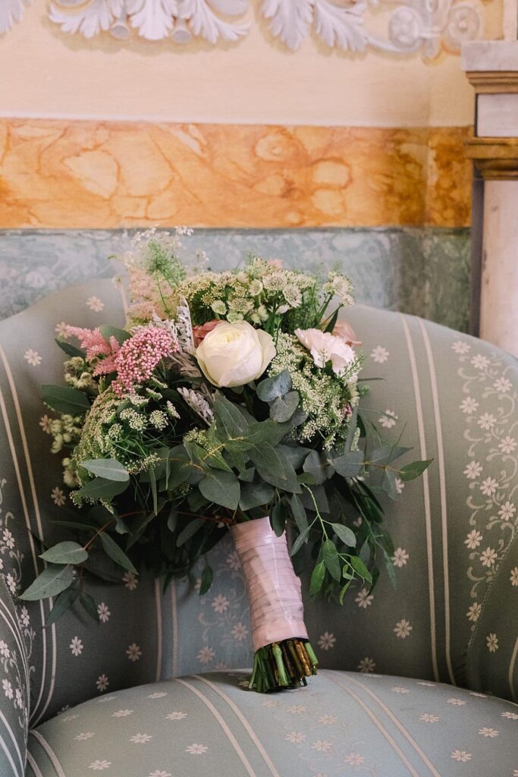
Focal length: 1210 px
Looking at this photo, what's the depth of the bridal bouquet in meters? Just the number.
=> 1.048
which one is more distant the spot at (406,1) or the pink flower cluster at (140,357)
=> spot at (406,1)
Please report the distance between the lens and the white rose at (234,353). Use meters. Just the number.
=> 1.038
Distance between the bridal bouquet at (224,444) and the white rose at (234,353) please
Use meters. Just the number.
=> 0.079
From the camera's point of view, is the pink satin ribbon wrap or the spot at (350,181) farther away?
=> spot at (350,181)
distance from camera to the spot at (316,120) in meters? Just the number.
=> 1.457
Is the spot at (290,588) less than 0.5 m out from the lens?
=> No
